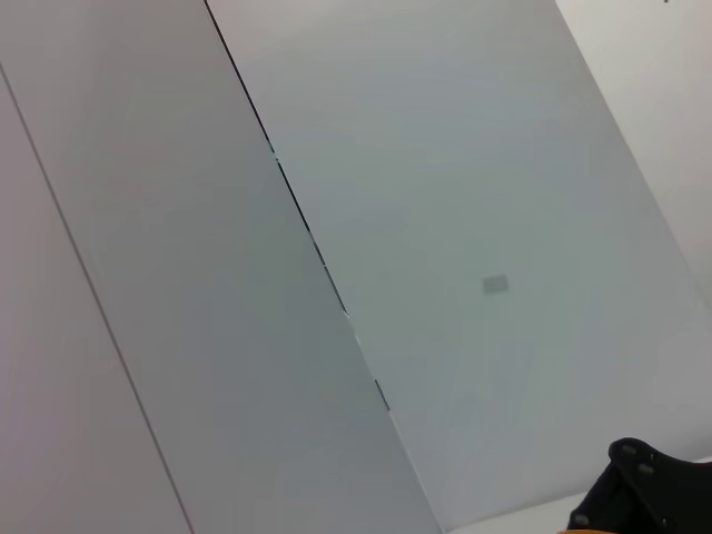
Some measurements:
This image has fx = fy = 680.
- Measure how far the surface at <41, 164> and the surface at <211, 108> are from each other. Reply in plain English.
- Around 29.3 centimetres, point to point.
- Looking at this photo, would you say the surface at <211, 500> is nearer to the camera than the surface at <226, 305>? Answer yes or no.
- yes
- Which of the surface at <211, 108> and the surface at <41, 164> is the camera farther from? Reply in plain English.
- That's the surface at <211, 108>.
